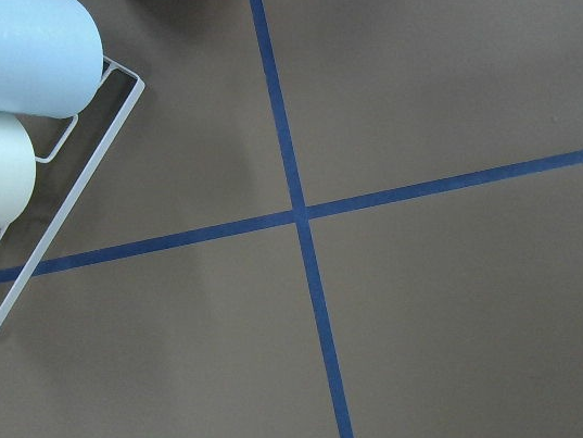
If I'm looking through this camera, how far away is the rack at (87, 172), in inches? No need to be exact.
approximately 15 inches

How far is the spot at (455, 111) from where the picture was taken, in inches? No need to be exact.
approximately 15 inches

26 inches — is the spot at (575, 150) closer than that to the camera?
yep

In three-dimensional space, how far apart are the spot at (450, 197) and the spot at (485, 303), in inches? No need to be exact.
approximately 3 inches

Looking at this photo, what's the depth of the spot at (369, 292), in inches? No need to be exact.
approximately 15 inches

Can you measure the rack at (87, 172) to the spot at (385, 162), in inches? No need to be exact.
approximately 9 inches

Distance of the spot at (557, 290) from the lens, in inches? No need to be exact.
approximately 15 inches

